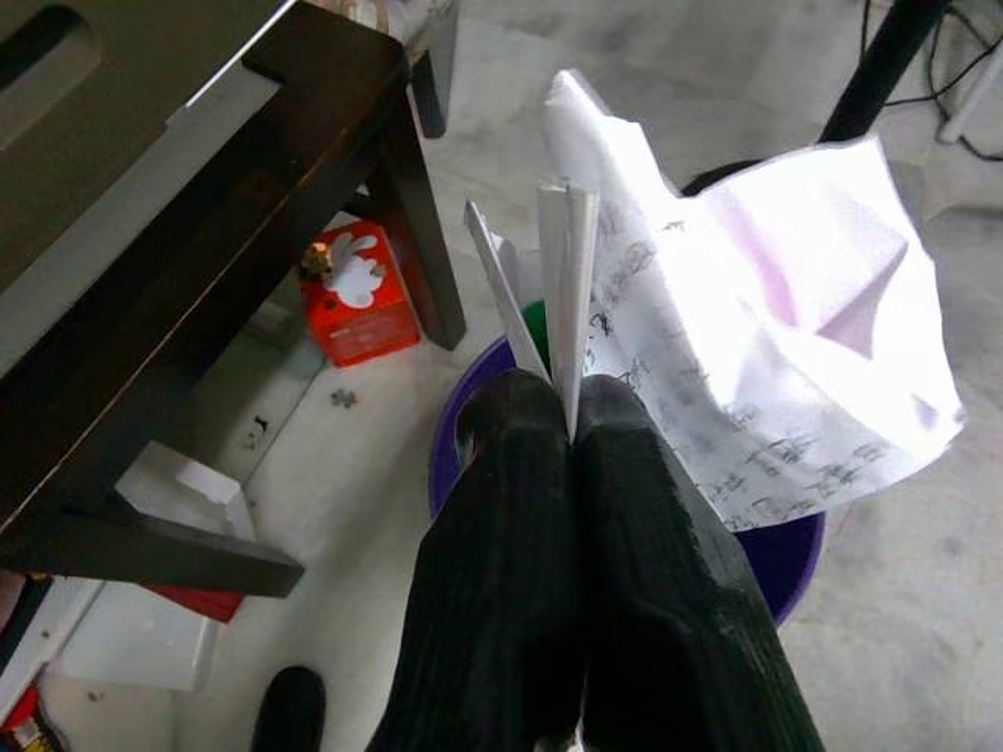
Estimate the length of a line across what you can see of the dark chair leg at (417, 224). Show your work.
Actual size ≈ 4.7 cm
Endpoints: (389, 232), (438, 219)
Size in the image = sqrt((438 - 389)^2 + (232 - 219)^2) = 51 px
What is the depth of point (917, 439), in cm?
11.0
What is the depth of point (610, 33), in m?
0.966
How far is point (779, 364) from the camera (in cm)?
11.2
